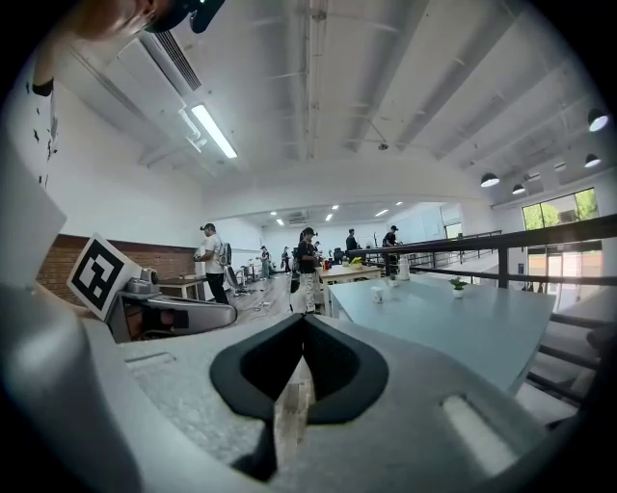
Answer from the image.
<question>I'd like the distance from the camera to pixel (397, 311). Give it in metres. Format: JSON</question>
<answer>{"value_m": 0.56}</answer>
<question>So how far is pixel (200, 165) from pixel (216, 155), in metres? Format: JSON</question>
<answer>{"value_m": 0.51}</answer>
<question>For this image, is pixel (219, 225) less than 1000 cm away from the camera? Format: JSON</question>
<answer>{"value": true}</answer>
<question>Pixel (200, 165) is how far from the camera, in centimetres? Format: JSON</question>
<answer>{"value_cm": 275}</answer>
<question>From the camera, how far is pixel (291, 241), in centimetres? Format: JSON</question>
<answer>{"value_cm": 561}</answer>
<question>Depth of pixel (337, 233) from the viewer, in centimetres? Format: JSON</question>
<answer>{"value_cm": 580}</answer>
